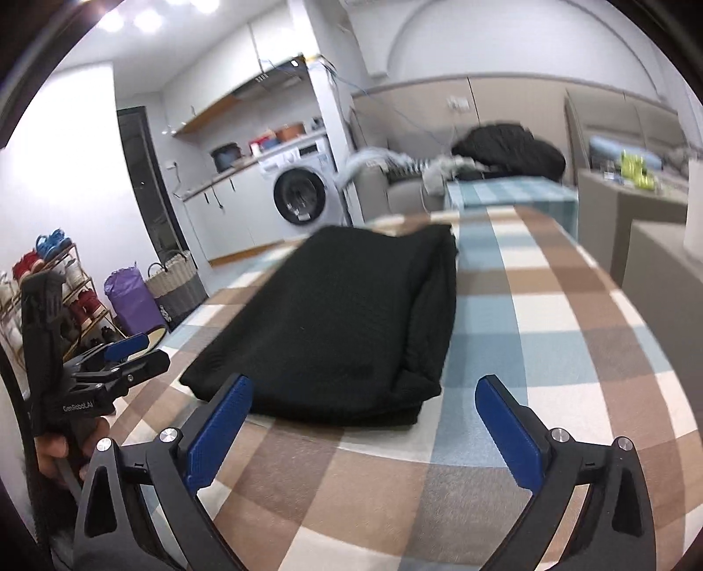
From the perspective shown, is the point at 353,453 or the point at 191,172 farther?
the point at 191,172

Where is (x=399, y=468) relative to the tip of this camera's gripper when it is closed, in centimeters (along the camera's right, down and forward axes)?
(2.4, 7.6, 3.3)

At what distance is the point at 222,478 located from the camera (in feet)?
0.552

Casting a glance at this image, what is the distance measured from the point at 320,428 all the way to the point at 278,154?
105.00 inches

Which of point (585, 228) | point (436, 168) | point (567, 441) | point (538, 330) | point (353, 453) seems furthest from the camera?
point (436, 168)

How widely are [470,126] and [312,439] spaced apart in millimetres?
3056

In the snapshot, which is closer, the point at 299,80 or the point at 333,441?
the point at 333,441

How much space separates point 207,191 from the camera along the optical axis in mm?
2711

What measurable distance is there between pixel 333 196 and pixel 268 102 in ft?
5.497

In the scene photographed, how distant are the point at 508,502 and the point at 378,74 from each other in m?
3.308

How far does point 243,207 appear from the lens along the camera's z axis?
271.7 centimetres

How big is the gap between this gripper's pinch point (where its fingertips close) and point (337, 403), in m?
0.089

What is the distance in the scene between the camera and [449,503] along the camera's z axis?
130mm

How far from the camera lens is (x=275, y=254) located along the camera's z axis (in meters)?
0.654

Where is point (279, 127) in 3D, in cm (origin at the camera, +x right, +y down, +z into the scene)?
(-97.8, -209.1, 257.4)

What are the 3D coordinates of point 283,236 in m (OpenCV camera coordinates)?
(-0.851, -0.747, 2.775)

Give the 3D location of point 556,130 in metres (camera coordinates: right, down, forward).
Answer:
(2.112, -1.900, 1.907)

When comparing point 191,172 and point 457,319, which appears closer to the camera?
point 457,319

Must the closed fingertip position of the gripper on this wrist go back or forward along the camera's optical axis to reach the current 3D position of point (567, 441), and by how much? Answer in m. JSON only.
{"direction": "back", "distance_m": 0.067}

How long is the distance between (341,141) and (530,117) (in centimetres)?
207.6

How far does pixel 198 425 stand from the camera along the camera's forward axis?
0.251ft

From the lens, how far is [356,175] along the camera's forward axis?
1.870m

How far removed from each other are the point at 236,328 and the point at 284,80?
10.560 ft

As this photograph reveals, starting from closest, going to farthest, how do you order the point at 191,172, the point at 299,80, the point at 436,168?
1. the point at 436,168
2. the point at 299,80
3. the point at 191,172

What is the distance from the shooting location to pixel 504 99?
194.3cm

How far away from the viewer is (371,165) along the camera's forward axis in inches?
71.32

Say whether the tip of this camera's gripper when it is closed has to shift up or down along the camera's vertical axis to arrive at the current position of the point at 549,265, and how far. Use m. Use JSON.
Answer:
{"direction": "up", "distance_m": 0.096}
